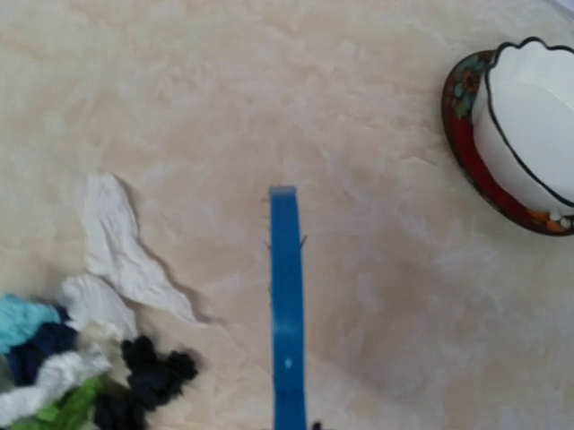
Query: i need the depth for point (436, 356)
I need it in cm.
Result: 27 cm, roughly.
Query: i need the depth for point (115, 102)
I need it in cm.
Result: 29 cm, roughly.
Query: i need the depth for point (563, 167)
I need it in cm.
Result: 32 cm, roughly.
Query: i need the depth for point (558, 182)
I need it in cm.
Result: 32 cm, roughly.
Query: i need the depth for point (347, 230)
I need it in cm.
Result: 29 cm, roughly.
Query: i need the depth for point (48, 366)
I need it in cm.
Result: 21 cm, roughly.
